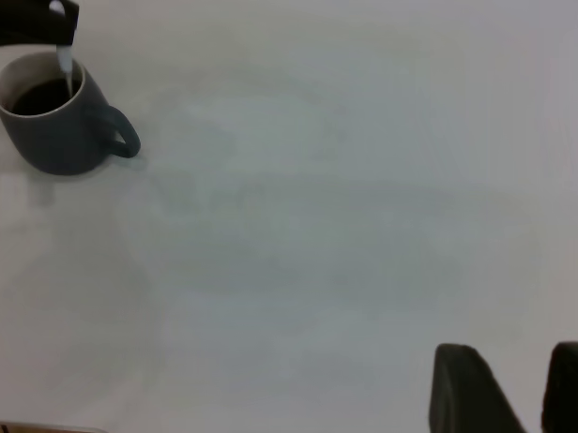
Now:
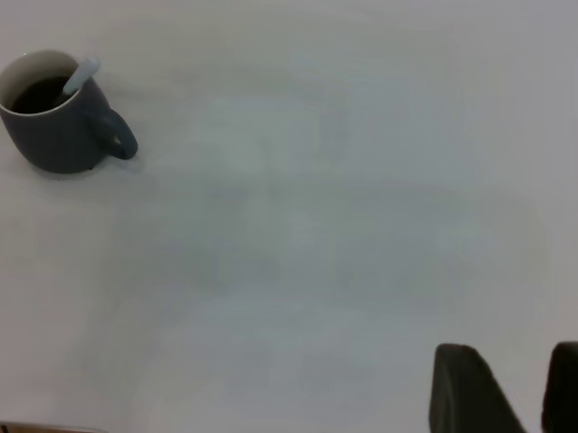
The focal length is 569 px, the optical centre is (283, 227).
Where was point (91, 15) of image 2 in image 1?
[92, 17]
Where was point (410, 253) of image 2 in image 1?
[409, 254]
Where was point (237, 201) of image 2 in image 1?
[237, 201]
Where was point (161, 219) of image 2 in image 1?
[161, 220]
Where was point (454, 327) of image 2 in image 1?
[453, 328]
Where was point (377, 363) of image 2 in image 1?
[376, 363]
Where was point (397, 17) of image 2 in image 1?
[397, 18]
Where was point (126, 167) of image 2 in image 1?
[128, 165]
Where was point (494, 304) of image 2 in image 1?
[494, 304]
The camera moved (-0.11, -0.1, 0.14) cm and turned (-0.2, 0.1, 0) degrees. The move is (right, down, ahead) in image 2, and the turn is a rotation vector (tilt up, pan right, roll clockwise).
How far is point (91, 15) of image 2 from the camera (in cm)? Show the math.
Match in image 1: (92, 17)
Lens distortion: small
Corrected for the turn = (92, 17) rotated by (0.2, -0.1, 0) degrees = (91, 15)
Shift in x = 91 − 91 = 0 px, too small to triangulate
Depth by eye ≈ 69.2 cm
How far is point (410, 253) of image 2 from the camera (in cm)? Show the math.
Match in image 1: (409, 254)
Lens distortion: small
Corrected for the turn = (409, 254) rotated by (0.2, -0.1, 0) degrees = (408, 252)
Shift in x = 408 − 410 = -2 px, too small to triangulate
Depth by eye ≈ 53.1 cm
